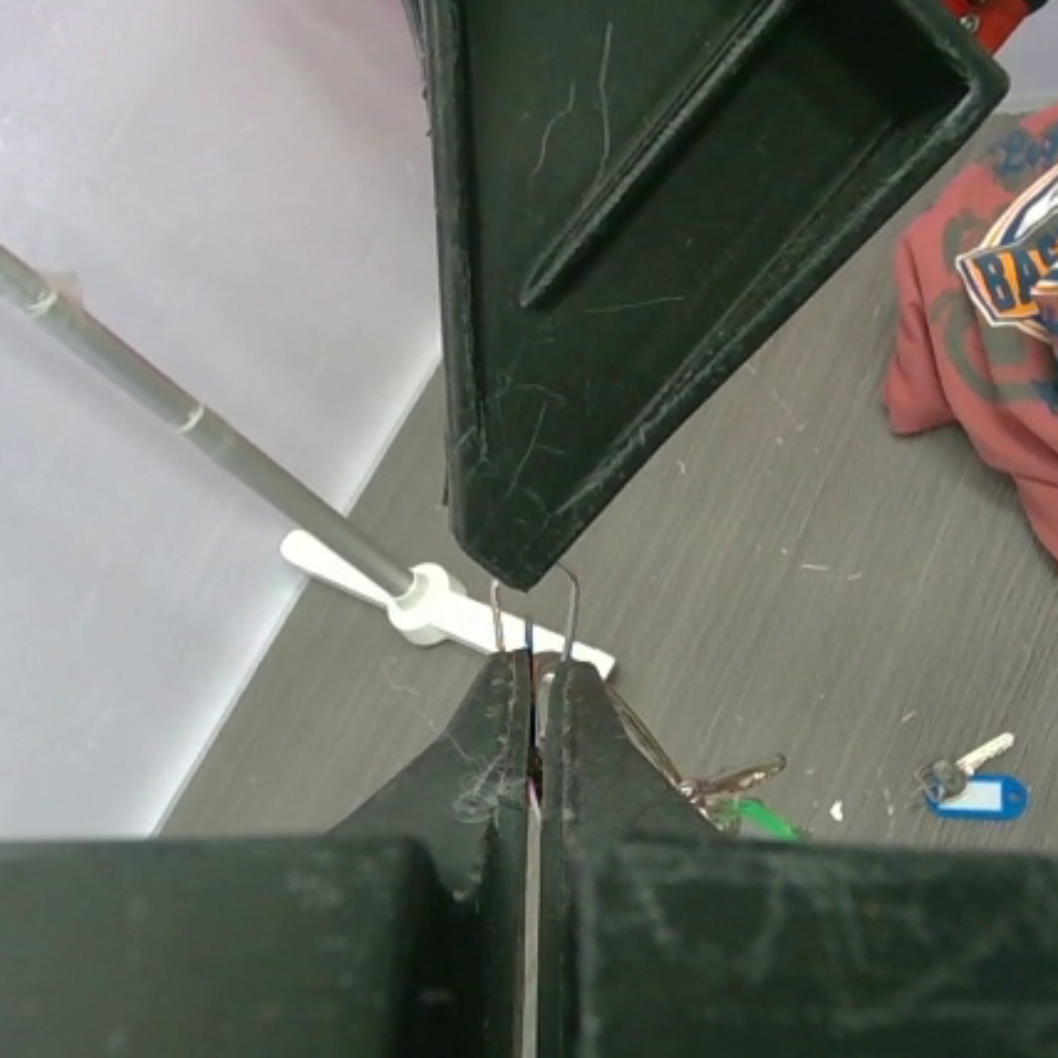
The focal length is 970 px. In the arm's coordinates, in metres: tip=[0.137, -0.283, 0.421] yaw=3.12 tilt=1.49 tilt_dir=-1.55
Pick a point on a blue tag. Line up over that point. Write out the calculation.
Blue tag: at (994, 796)
Where the gripper would land: (994, 1037)
Gap right in the picture ≈ 0.028 m
Gap up in the picture ≈ 0.108 m
Picture right, in the arm's axes = (cos(yaw), sin(yaw)) = (cos(3.12), sin(3.12)) = (-1.000, 0.022)
Picture up, in the arm's axes = (-sin(yaw), cos(yaw)) = (-0.022, -1.000)
Move = gap right × picture right + gap up × picture up = 0.028 × (-1.000, 0.022) + 0.108 × (-0.022, -1.000) = (-0.030, -0.107) m
Goal = tip + move = (0.137, -0.283) + (-0.030, -0.107) = (0.107, -0.390) m
Distance to move = √((-0.030)² + (-0.107)²) = 0.111 m
Lined up already (within 0.02 m)? 0.111 ≥ 0.02, so no
